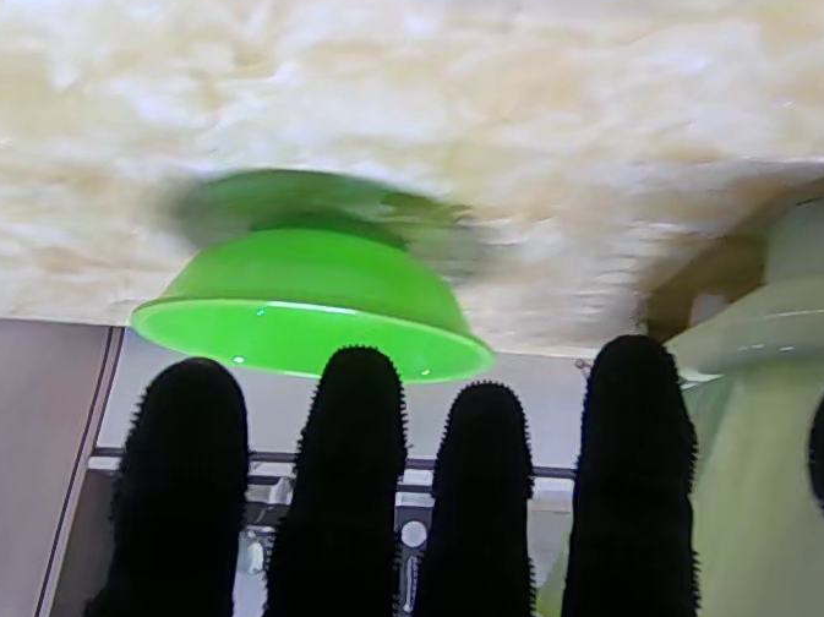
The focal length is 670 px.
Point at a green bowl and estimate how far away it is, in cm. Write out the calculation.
Position in the image: (289, 294)
Edges: (165, 293), (460, 310)
Span in the image = √((460 − 165)² + (310 − 293)²) = 295 px
Physical span ≈ 12.8 cm
Distance from the camera = focal length × physical span ÷ span in the image = 670 × 12.8 ÷ 295 = 29.1 cm
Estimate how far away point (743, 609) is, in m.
0.225
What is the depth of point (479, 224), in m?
0.308
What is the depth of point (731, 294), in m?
0.378
